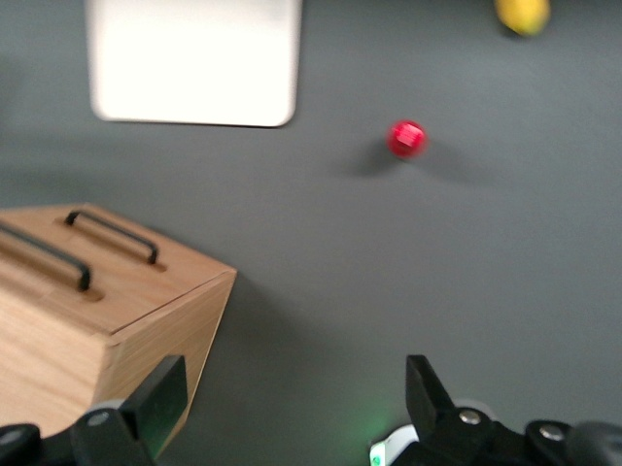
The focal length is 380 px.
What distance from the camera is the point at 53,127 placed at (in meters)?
0.729

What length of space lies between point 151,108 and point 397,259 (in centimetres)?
52.7

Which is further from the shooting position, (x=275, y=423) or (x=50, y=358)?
(x=275, y=423)

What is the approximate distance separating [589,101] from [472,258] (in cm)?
29.4

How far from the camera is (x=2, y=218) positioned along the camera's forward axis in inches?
21.35

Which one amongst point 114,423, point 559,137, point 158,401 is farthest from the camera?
point 559,137

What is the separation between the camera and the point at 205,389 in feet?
2.500

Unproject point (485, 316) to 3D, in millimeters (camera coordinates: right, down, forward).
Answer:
(293, 142, 642)

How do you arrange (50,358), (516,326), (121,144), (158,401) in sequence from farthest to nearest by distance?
(121,144)
(516,326)
(50,358)
(158,401)

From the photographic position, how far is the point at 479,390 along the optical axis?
665mm

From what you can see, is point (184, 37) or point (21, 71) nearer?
point (184, 37)

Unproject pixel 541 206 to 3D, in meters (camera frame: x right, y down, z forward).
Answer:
(0.364, -0.044, 0.598)

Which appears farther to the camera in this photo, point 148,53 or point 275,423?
point 275,423

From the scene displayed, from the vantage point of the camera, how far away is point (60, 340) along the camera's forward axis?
386mm

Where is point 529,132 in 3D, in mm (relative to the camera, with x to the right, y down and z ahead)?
(336, -159, 583)

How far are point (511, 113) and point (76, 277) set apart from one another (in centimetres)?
66.4

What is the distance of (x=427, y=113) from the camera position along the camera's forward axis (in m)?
0.605

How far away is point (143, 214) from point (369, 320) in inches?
18.86

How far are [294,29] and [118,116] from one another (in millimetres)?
368

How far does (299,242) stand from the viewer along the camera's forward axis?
0.678m

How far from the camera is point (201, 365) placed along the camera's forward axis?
71.2 cm

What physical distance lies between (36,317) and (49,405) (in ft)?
0.325

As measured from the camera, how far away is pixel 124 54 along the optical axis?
67.9 cm
